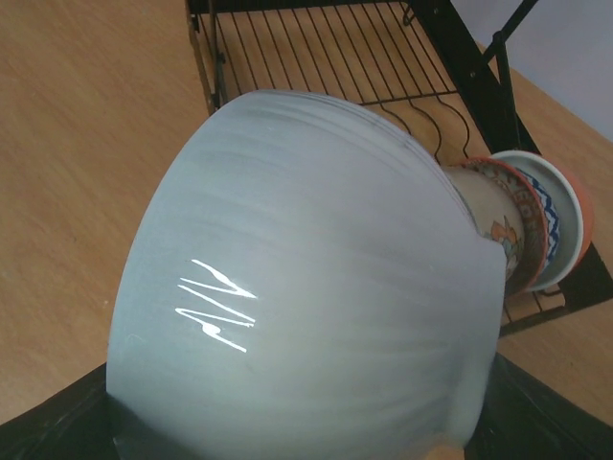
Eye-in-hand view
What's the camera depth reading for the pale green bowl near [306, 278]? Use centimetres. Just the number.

6.7

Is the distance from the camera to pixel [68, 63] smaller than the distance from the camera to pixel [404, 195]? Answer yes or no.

No

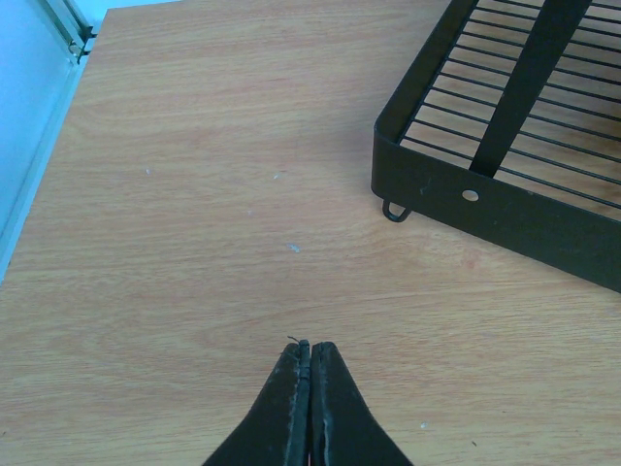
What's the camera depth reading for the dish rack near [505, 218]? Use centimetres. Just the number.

19.2

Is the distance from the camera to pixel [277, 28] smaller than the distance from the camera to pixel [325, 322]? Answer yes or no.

No

